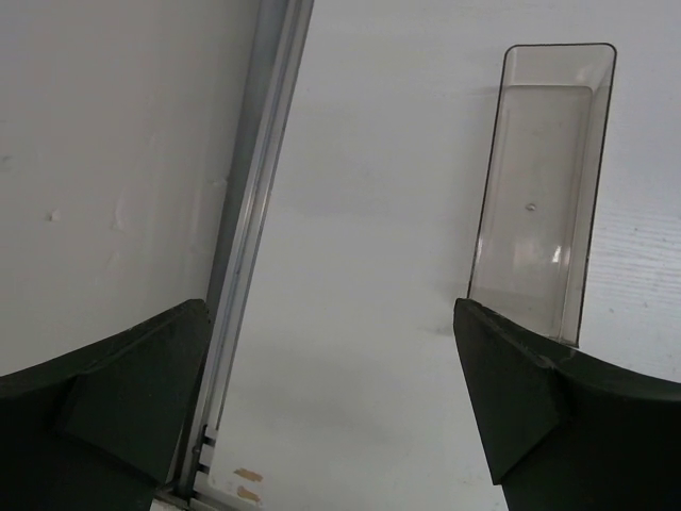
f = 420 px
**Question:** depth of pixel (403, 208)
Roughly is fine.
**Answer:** The depth is 40 cm.

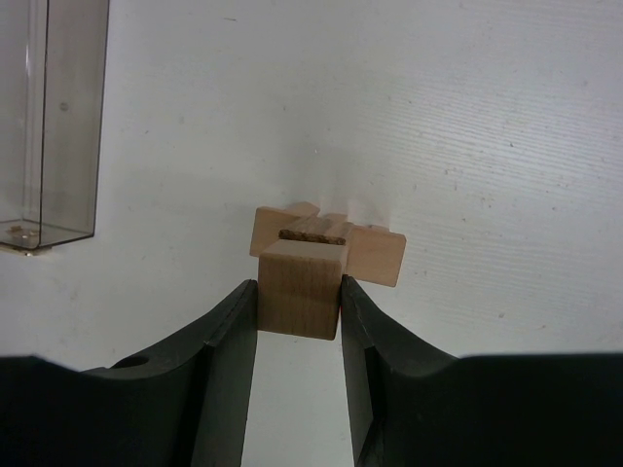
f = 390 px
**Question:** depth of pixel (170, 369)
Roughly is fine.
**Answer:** The depth is 6 cm.

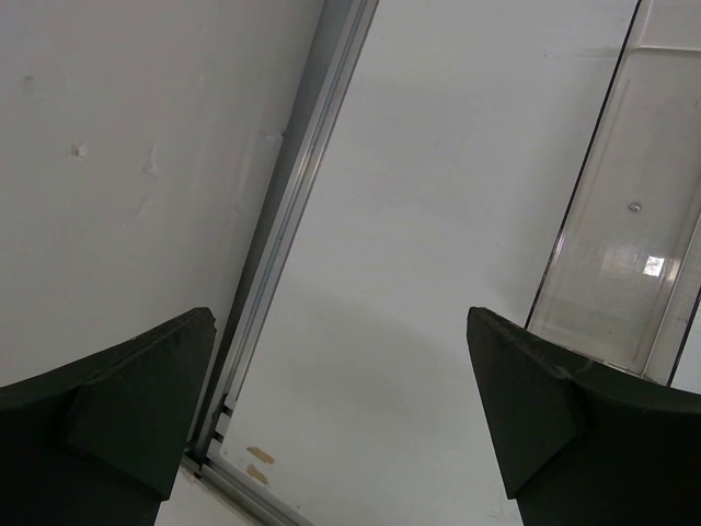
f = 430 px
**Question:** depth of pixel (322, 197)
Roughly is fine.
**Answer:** The depth is 40 cm.

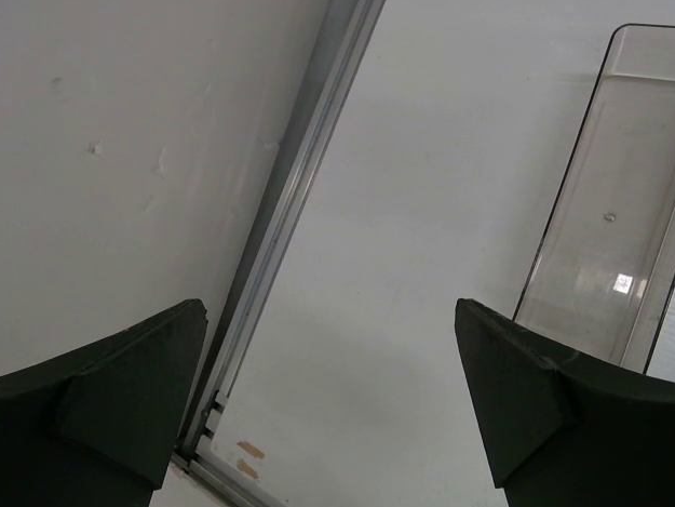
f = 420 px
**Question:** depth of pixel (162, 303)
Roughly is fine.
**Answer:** The depth is 42 cm.

